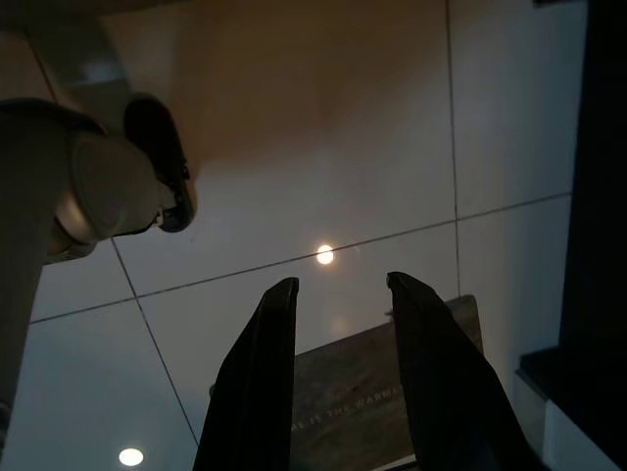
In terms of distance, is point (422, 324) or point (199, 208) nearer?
point (422, 324)

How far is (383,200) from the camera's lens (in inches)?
24.30

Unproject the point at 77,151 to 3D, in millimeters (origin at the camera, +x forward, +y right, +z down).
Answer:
(235, -139, -46)

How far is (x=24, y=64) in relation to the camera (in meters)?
0.477

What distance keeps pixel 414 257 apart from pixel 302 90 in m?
0.319

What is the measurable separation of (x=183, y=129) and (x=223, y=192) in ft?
0.336

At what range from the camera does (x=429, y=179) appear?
615 mm

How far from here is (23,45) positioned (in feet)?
1.540

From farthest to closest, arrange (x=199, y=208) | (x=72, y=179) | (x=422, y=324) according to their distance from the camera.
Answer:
(x=199, y=208), (x=72, y=179), (x=422, y=324)

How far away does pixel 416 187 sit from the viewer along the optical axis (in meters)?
0.617

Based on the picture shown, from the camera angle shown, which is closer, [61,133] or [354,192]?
[61,133]

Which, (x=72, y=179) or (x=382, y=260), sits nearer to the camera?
(x=72, y=179)

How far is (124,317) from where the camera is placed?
62.2cm

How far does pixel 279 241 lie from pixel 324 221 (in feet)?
0.251

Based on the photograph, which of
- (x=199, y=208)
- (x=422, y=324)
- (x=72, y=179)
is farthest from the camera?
(x=199, y=208)

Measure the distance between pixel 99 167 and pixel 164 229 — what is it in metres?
0.327

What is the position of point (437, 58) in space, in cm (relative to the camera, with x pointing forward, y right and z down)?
(55.2, 17.3, -23.8)

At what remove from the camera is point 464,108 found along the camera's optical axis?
58.3 cm

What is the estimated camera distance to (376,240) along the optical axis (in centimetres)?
63.9

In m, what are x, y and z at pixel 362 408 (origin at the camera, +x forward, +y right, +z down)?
(0.735, 0.092, 0.330)

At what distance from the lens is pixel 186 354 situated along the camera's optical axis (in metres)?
0.657

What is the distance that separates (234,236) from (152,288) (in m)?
0.152
